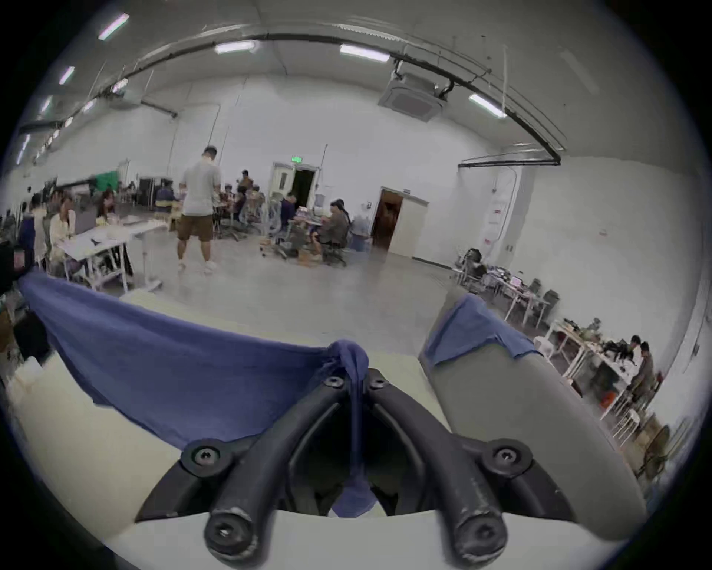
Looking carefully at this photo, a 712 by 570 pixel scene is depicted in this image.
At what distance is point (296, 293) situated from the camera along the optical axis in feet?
8.976

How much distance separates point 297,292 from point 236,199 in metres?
2.838

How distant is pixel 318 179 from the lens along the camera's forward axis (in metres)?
5.892

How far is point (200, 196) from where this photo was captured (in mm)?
1961

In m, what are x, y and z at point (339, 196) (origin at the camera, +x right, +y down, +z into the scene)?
(-0.526, -2.761, 6.188)

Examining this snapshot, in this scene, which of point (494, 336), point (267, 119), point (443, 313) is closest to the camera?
point (494, 336)

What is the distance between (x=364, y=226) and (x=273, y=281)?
3977mm

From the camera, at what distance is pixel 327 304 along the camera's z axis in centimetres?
270.6

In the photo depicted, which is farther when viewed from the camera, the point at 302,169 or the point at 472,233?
the point at 472,233

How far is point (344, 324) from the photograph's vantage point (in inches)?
92.95

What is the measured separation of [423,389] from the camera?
38.47 inches

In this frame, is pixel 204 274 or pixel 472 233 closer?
pixel 204 274

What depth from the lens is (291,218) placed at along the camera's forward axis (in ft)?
11.872

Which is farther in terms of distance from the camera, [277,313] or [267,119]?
[267,119]

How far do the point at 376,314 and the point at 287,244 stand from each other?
7.468ft

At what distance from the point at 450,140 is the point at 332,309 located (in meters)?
6.959

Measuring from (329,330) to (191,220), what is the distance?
221.3 cm

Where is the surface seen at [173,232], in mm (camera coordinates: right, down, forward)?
(-4306, -1252, 3641)

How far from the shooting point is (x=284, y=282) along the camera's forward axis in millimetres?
2919

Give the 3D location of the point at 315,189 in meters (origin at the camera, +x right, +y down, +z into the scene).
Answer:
(-1.254, -2.967, 6.011)

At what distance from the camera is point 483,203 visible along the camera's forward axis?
21.467 feet

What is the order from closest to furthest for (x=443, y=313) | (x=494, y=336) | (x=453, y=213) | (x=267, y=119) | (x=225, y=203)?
1. (x=494, y=336)
2. (x=443, y=313)
3. (x=225, y=203)
4. (x=267, y=119)
5. (x=453, y=213)

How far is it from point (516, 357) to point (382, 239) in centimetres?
668.7
